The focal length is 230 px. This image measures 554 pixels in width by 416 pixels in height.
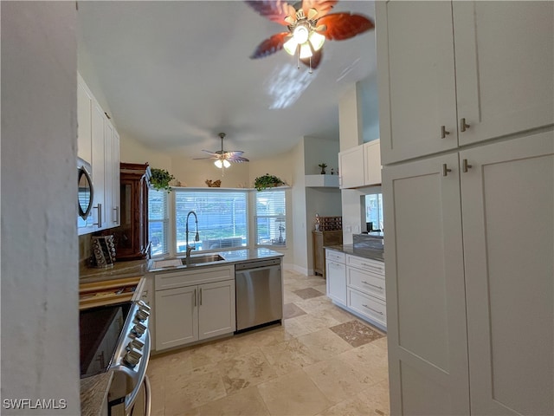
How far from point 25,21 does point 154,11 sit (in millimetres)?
2385

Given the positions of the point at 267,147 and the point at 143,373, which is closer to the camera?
the point at 143,373

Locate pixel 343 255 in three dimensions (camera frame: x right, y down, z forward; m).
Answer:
(0.95, 0.67, 3.29)

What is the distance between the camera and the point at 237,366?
7.16 feet

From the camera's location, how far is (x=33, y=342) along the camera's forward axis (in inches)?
12.0

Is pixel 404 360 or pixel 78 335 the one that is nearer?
pixel 78 335

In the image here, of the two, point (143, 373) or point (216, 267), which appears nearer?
point (143, 373)

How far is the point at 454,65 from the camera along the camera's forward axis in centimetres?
87

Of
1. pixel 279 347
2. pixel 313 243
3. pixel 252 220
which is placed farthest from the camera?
pixel 252 220

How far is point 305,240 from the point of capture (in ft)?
17.3

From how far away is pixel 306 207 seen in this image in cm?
517

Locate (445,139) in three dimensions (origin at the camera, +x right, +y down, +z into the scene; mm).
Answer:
(664, -271, 907)

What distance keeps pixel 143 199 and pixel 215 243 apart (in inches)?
128

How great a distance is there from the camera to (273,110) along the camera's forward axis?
3.99 metres

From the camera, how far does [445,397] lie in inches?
36.0

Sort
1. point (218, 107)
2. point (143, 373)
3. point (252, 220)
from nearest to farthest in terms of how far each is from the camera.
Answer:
point (143, 373) < point (218, 107) < point (252, 220)

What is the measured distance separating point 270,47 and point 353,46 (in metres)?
1.01

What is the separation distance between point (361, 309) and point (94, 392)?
2.94 meters

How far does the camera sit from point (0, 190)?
28 cm

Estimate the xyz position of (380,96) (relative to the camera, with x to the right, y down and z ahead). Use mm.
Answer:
(530, -570, 1179)

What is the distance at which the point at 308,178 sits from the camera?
513cm

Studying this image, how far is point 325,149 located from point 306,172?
0.80m

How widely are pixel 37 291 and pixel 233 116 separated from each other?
13.1 feet
